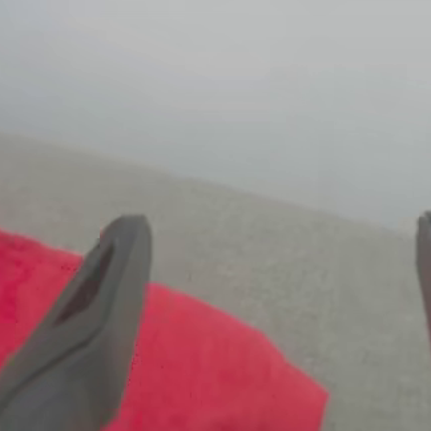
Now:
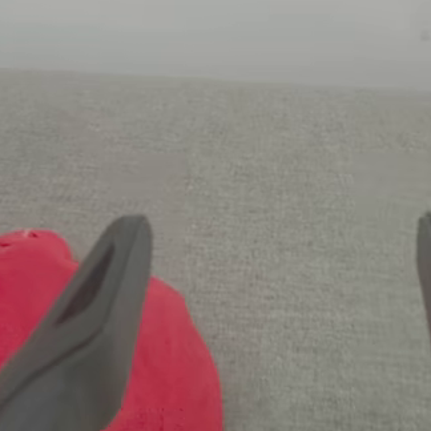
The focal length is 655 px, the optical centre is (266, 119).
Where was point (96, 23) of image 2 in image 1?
[222, 114]
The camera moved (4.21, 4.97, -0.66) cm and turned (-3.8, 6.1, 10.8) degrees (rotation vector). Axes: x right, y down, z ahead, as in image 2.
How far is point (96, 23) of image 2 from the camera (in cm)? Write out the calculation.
Same point in image 1: (222, 114)
Lens distortion: small
With the camera's turn undone = (222, 114) rotated by (3.8, -6.1, -10.8) degrees = (147, 85)
Parallax in y = 85 − 23 = 62 px
Pixels from centre = 85 − 119 = -34 px
Depth = (focal length × move down − pixels from centre × move ahead) / parallax = (655 × 4.97 − (-34) × (-0.66)) / 62 = (3255.35 − 22.44) / 62 = 3232.91 / 62 = 52.1 cm
